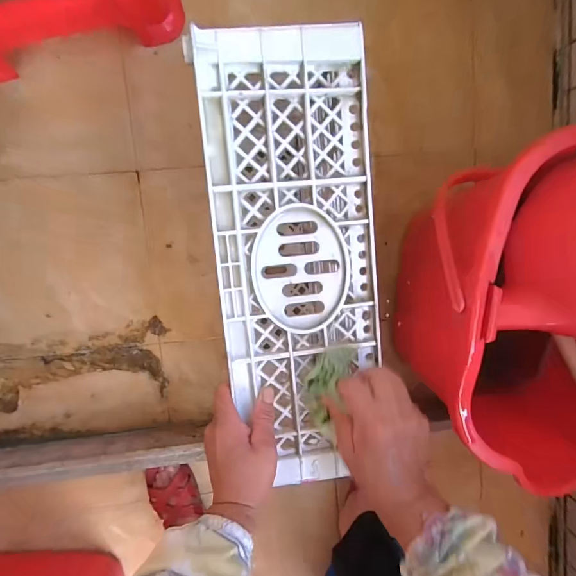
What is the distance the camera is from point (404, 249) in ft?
2.139

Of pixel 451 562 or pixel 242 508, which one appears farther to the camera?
pixel 242 508

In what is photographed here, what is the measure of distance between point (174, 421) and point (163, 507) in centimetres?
15.1

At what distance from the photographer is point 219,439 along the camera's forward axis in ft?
1.098

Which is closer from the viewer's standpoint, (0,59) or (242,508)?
(242,508)

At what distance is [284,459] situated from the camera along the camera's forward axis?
37.8cm

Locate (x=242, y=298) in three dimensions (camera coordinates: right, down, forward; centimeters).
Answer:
(-4.5, 1.0, 35.7)

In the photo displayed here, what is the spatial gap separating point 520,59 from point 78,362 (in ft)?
3.119

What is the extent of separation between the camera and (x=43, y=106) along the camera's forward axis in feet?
1.948

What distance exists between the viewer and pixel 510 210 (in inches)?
14.42

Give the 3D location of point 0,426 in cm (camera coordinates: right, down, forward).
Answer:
(-51.2, 24.7, 65.2)

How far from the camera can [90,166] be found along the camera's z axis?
61.4 cm

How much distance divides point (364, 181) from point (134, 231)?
437mm

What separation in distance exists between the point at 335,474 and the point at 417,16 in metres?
0.732

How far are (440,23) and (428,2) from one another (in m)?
0.040

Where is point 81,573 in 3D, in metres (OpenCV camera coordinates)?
(-0.403, 0.556, 0.714)

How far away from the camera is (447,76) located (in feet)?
2.106

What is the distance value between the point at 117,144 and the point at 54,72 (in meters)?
0.139

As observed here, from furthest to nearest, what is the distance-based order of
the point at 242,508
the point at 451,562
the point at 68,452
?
the point at 68,452 > the point at 242,508 > the point at 451,562

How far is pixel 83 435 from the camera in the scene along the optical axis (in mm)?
677

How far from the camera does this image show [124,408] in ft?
2.180

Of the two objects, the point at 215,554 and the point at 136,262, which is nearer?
the point at 215,554

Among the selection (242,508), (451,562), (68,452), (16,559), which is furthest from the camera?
(16,559)
